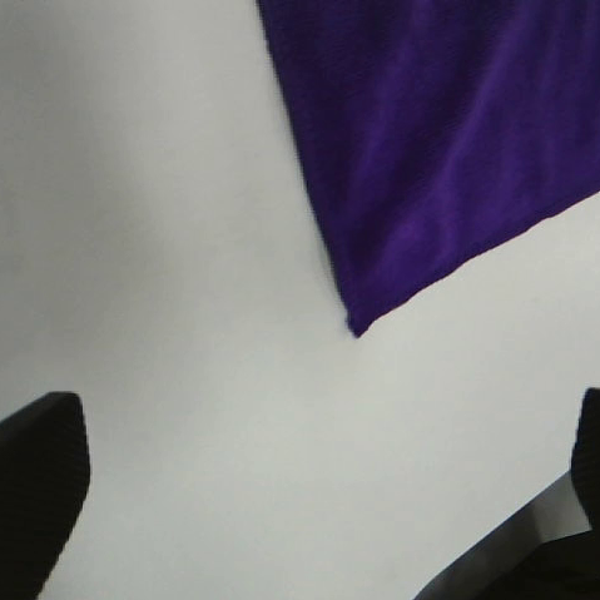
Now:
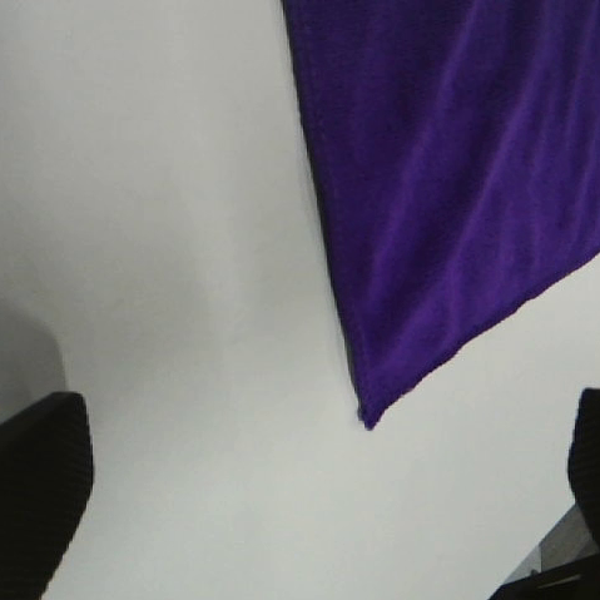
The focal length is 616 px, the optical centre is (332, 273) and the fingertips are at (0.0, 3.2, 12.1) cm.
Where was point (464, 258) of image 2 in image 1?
[457, 175]
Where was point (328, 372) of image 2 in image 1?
[313, 283]
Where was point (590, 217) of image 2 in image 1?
out of view
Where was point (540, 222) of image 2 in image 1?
[554, 137]
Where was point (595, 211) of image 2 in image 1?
out of view
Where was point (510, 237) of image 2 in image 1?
[516, 153]
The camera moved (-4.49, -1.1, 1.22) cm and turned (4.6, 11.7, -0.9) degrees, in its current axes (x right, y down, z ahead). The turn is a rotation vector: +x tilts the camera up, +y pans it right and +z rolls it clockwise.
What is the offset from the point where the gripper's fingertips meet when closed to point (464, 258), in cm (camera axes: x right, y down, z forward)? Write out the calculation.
Match in image 1: (457, 175)
Lens distortion: small
Without the rotation = (457, 175) rotated by (-4.6, -11.7, 0.9) degrees = (330, 228)
Shift in x = 330 − 464 = -134 px
Pixels from centre = 330 − 332 = -2 px
Depth = (focal length × move right − pixels from centre × move ahead) ÷ shift = (616 × (-4.49) − (-2) × 1.22) ÷ (-134) = (-2765.84 − (-2.44)) ÷ (-134) = -2763.4 ÷ (-134) = 20.6 cm
Right of the camera = (x − centre x) × depth ÷ focal length = (464 − 332) × 20.6 ÷ 616 = 4.4 cm
Down from the camera = (y − centre y) × depth ÷ focal length = (258 − 273) × 20.6 ÷ 616 = -0.5 cm
From the fingertips = (right, down, depth) − fingertips = (4.4, -0.5, 20.6) − (0.0, 3.2, 12.1) = (4.4, -3.7, 8.5) cm
Between the fingers? no
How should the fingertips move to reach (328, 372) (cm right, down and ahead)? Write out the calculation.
Match in image 1: (313, 283)
Lens distortion: small
Without the rotation = (313, 283) rotated by (-4.6, -11.7, 0.9) degrees = (183, 332)
Shift in x = 183 − 328 = -145 px
Pixels from centre = 183 − 332 = -149 px
Depth = (focal length × move right − pixels from centre × move ahead) ÷ shift = (616 × (-4.49) − (-149) × 1.22) ÷ (-145) = (-2765.84 − (-181.78)) ÷ (-145) = -2584.06 ÷ (-145) = 17.8 cm
Right of the camera = (x − centre x) × depth ÷ focal length = (328 − 332) × 17.8 ÷ 616 = -0.1 cm
Down from the camera = (y − centre y) × depth ÷ focal length = (372 − 273) × 17.8 ÷ 616 = 2.9 cm
From the fingertips = (right, down, depth) − fingertips = (-0.1, 2.9, 17.8) − (0.0, 3.2, 12.1) = (-0.1, -0.3, 5.7) cm
Between the fingers? no
